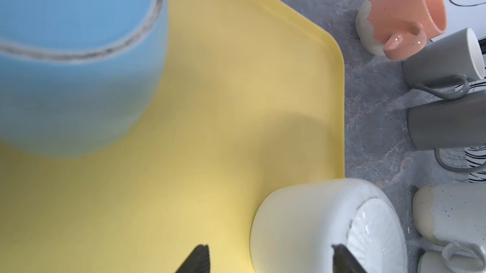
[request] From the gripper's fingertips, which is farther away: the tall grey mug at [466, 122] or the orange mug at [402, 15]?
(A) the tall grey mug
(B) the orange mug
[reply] A
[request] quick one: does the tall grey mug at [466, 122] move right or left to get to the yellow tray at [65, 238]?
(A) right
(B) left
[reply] B
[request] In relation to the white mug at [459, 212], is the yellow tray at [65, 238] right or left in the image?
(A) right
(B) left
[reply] B
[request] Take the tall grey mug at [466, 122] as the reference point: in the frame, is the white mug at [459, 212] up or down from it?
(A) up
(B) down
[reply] B
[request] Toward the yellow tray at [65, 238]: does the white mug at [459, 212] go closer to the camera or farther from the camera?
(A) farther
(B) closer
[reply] B
